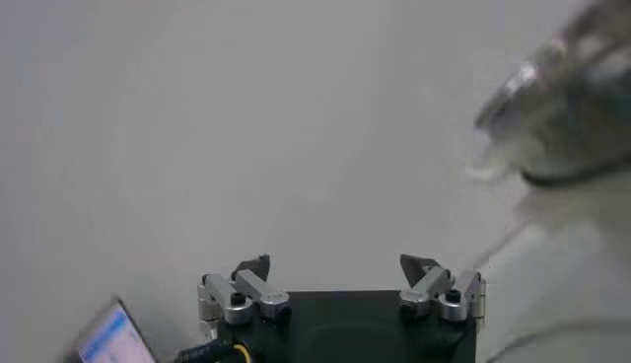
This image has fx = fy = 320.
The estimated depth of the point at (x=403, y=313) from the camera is 15 cm.
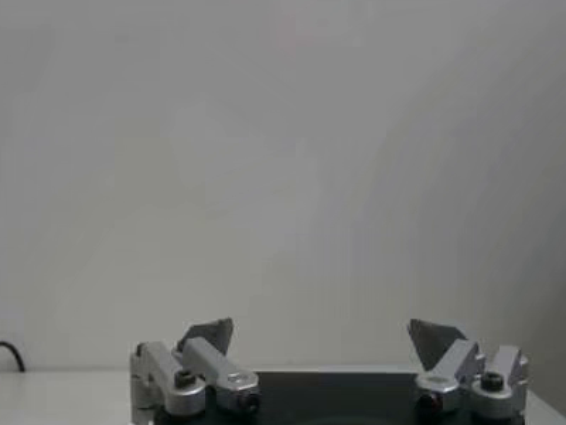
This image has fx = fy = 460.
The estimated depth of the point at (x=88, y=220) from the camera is 66 cm.
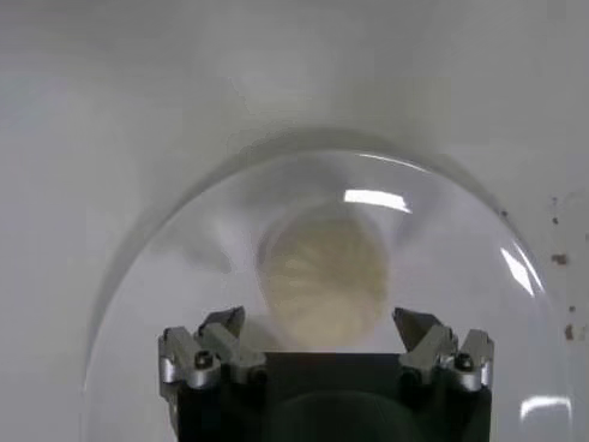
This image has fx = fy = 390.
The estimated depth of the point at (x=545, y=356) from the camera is 28 cm.
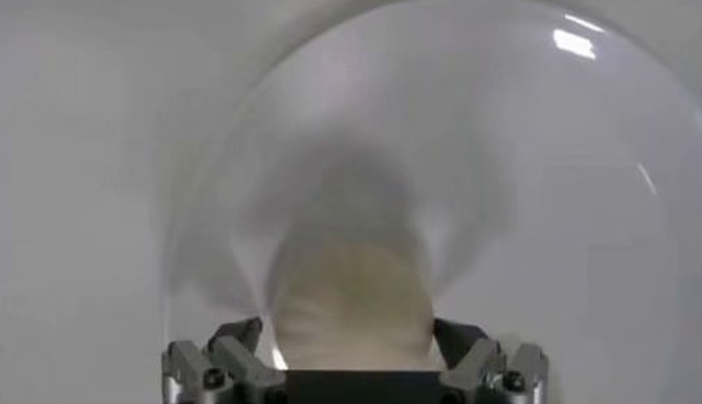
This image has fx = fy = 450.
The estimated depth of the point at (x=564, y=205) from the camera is 26 cm.
